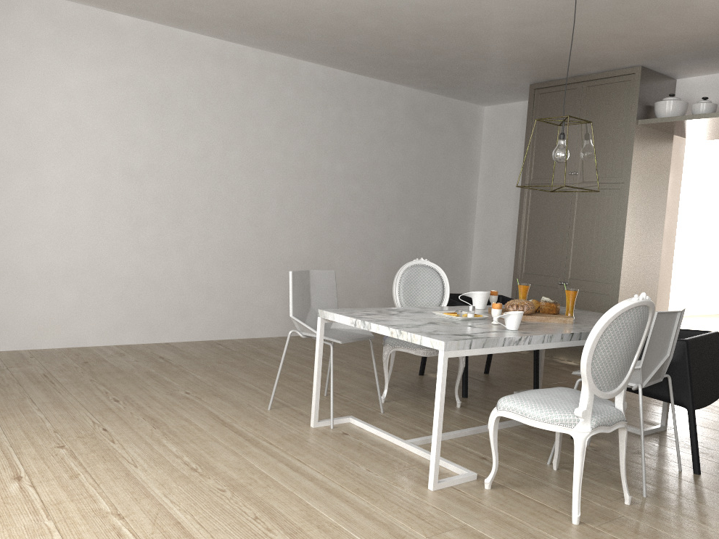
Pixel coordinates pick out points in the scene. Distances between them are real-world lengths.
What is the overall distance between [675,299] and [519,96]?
17.1ft

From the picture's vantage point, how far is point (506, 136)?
6.60m

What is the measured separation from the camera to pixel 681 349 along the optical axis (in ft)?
9.52

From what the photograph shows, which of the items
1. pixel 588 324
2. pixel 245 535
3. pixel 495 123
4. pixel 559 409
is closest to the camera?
pixel 245 535

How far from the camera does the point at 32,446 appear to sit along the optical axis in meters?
2.64

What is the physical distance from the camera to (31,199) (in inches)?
171

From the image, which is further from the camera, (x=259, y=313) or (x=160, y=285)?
(x=259, y=313)

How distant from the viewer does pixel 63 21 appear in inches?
171

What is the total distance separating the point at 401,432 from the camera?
124 inches

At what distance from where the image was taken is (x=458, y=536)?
2110 millimetres

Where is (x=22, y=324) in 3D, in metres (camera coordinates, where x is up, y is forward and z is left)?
(-0.37, 4.37, 2.28)

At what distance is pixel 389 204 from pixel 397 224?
0.72 ft

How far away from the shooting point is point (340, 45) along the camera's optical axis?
4.94m

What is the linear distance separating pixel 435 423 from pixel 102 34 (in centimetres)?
367

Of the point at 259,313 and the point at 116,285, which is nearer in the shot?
the point at 116,285

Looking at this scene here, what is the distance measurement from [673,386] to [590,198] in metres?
2.62

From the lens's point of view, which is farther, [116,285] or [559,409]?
[116,285]

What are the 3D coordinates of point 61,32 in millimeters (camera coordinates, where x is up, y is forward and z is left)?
(1596, 4347, 2006)

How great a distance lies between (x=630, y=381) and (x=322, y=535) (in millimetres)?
1454

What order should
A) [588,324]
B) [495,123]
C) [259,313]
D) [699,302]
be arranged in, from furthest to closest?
[699,302], [495,123], [259,313], [588,324]

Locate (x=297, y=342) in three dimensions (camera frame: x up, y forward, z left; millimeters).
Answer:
(-612, 5370, 521)

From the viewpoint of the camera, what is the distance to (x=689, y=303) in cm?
999

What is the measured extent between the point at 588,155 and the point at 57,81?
3.45 m
